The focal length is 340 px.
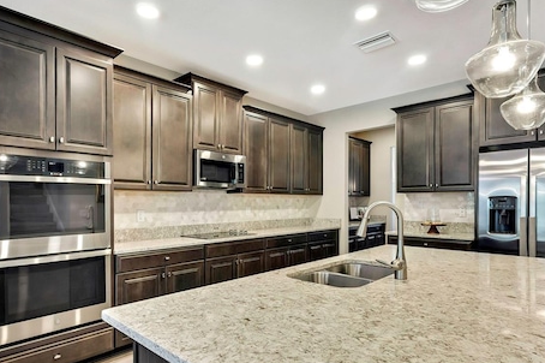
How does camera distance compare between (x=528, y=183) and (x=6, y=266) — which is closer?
(x=6, y=266)

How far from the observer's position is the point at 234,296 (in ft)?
4.52

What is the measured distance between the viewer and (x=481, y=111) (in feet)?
12.4

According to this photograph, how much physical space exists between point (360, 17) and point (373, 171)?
432 cm

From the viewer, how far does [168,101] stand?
135 inches

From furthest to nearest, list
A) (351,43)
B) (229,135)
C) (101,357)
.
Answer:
1. (229,135)
2. (351,43)
3. (101,357)

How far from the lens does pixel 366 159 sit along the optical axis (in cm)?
659

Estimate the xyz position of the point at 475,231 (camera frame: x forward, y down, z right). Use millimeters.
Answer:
(3619, 529, 2077)

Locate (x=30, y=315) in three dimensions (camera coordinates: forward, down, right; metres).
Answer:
(2.16, 0.93, -1.68)

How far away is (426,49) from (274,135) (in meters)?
2.07

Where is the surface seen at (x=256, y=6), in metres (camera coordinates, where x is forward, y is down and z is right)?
(2.58, -1.26, -0.13)

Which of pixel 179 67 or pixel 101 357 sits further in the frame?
pixel 179 67

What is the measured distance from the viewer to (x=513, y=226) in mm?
3423

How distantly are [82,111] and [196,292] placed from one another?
6.20 feet

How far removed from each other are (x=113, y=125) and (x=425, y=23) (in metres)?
2.70

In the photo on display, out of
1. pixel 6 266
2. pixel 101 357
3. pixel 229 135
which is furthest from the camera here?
pixel 229 135

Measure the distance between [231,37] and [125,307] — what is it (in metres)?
2.49

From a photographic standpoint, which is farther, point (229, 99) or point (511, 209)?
point (229, 99)

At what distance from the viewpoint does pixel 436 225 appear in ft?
14.1

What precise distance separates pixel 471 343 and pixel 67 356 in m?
2.60

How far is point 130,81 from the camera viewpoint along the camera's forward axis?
3.10 meters

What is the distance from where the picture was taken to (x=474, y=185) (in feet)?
12.7

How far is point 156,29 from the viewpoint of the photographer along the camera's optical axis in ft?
9.38
